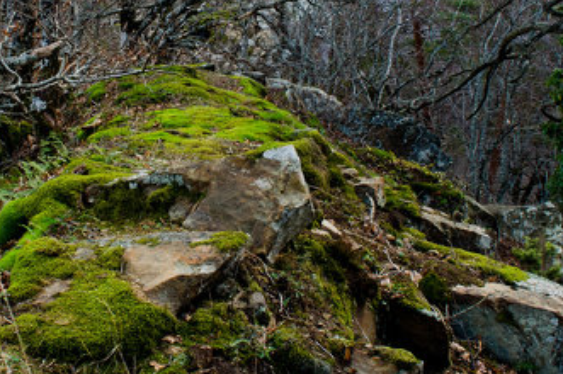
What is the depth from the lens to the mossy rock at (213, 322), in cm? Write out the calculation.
Opposite edges: (178, 325), (247, 325)
Real size across the view ≈ 33.0 cm
Size in the image = 247 - 178 = 69 px
Focal length ≈ 700 px
Depth = focal length · real size / size in the image = 700 · 33.0 / 69 = 334.8 cm
